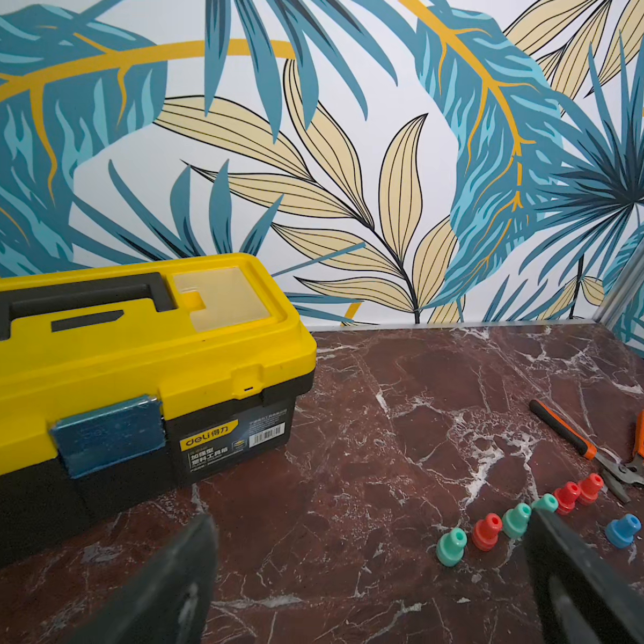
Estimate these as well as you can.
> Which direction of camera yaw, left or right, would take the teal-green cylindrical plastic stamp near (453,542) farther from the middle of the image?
left
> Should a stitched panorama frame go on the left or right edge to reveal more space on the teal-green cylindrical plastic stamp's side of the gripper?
right
